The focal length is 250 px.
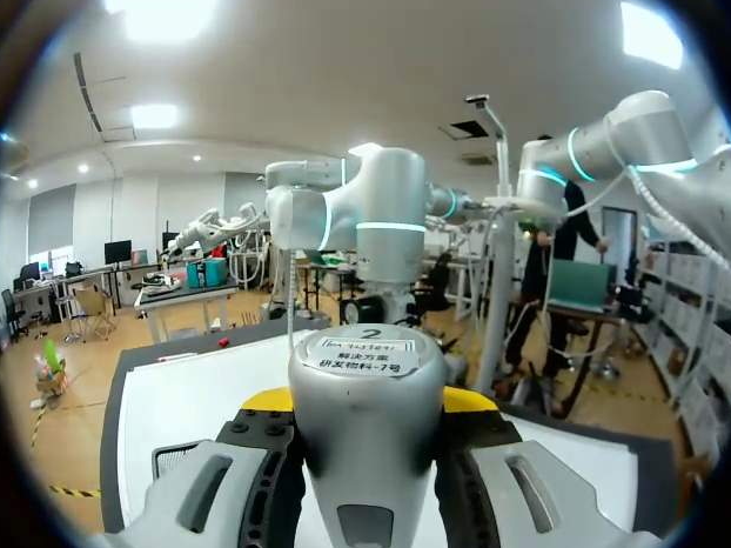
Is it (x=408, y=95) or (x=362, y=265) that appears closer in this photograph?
(x=362, y=265)

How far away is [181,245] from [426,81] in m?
2.536

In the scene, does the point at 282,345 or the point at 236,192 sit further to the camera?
the point at 236,192

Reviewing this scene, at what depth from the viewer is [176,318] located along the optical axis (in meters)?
2.668

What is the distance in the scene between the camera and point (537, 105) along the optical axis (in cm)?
172.0

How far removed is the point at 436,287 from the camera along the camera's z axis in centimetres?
251.2

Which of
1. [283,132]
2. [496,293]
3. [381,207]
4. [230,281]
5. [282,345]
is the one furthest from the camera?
[283,132]

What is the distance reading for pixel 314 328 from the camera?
2.539 feet

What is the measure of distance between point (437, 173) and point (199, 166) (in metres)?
4.884

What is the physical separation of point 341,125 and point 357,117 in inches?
13.33

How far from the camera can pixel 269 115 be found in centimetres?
258.8

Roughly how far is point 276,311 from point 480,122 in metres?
3.310

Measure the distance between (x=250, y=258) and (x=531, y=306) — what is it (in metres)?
4.756

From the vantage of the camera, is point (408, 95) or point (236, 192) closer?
point (408, 95)

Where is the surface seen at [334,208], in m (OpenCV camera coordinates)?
(-0.048, -0.101, 0.375)

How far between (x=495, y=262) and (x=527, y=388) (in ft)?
2.179

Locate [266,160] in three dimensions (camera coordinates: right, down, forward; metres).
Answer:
(-1.882, -2.147, 4.094)

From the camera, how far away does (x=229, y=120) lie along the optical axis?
8.146ft

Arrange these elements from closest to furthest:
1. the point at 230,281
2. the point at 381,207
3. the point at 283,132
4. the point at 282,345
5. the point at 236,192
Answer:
1. the point at 381,207
2. the point at 282,345
3. the point at 230,281
4. the point at 283,132
5. the point at 236,192

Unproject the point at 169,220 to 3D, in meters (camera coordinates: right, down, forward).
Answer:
(-3.749, -1.053, 3.599)

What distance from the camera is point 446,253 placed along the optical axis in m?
2.463

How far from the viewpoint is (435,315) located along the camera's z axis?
3.156 m

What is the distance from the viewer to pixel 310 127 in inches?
121.16
